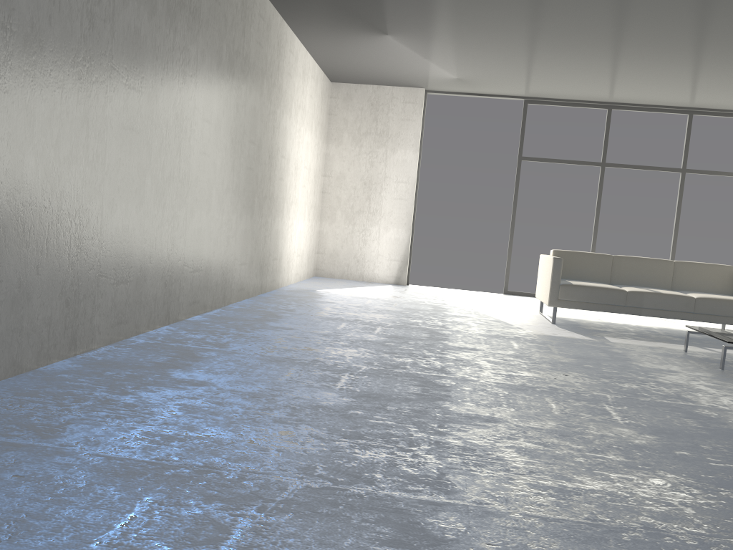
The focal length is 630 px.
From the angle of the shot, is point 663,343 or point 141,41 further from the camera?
point 663,343

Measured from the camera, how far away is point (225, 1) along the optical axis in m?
4.32

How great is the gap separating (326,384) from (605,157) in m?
6.30

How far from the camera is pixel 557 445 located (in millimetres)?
2260

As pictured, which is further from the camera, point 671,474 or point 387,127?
point 387,127

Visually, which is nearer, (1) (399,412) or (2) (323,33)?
(1) (399,412)

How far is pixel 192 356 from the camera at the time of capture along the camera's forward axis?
3120 millimetres

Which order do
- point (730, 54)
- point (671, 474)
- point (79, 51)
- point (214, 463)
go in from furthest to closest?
1. point (730, 54)
2. point (79, 51)
3. point (671, 474)
4. point (214, 463)

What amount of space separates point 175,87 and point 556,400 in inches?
106

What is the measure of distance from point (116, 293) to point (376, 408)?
1.56 metres

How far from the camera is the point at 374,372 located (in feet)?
10.3

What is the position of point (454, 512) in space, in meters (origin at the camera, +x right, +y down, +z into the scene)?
(0.23, 0.61, 1.64)

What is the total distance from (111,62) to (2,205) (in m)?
0.99

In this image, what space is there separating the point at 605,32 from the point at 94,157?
4288 millimetres

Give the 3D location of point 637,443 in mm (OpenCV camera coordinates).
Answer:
(1011, 629, 2369)

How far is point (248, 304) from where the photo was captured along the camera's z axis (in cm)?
516

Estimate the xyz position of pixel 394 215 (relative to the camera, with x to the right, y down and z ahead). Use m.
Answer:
(0.36, -0.76, 8.12)

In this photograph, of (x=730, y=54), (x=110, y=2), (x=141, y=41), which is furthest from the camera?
(x=730, y=54)

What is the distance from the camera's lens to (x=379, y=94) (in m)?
8.05

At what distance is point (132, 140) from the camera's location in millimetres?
3245

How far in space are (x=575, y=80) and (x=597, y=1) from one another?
2362 mm

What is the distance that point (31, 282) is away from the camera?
101 inches

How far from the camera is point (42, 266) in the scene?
2620 mm
